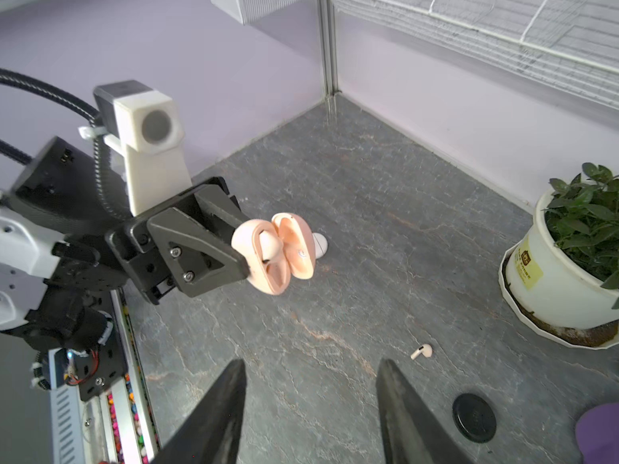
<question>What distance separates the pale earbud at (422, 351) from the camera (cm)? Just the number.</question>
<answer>40.2</answer>
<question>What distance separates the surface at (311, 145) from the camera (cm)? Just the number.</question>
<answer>69.6</answer>
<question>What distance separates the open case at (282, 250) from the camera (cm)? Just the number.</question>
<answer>18.2</answer>
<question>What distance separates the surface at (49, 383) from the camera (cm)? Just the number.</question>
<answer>45.9</answer>
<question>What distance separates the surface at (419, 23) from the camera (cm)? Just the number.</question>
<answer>36.5</answer>
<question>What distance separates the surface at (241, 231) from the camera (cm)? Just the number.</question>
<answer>16.6</answer>
